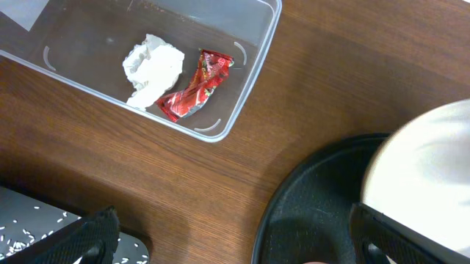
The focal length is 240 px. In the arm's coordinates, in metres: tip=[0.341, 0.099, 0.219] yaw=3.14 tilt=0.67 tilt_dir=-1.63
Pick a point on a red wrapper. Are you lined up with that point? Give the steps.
Red wrapper: at (180, 103)
Where the gripper would land, going straight down: (226, 193)
Error right in the image: about -0.060 m
Error up in the image: about 0.110 m
Image right, in the arm's axes = (cos(yaw), sin(yaw)) = (cos(3.14), sin(3.14)) = (-1.000, 0.002)
Image up, in the arm's axes = (-sin(yaw), cos(yaw)) = (-0.002, -1.000)
Move = error right * image right + error up * image up = -0.060 * (-1.000, 0.002) + 0.110 * (-0.002, -1.000) = (0.060, -0.110) m
New position = tip + move = (0.341, 0.099) + (0.060, -0.110) = (0.401, -0.011) m
Distance to move = sqrt(0.060^2 + (-0.110)^2) = 0.125 m
Lined up (within 0.02 m)? 0.125 >= 0.02, so no
